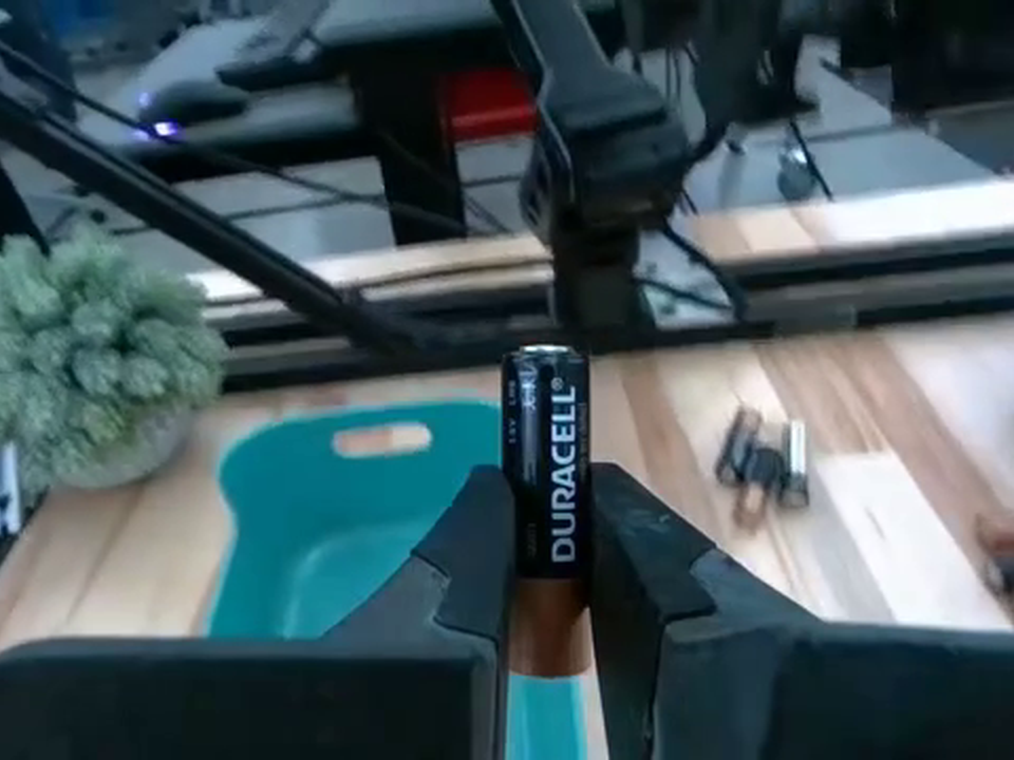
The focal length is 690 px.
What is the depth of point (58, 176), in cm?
40.4
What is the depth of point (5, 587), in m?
0.369
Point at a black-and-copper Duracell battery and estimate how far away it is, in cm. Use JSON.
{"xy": [543, 454], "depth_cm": 9.5}
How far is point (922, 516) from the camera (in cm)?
33.0
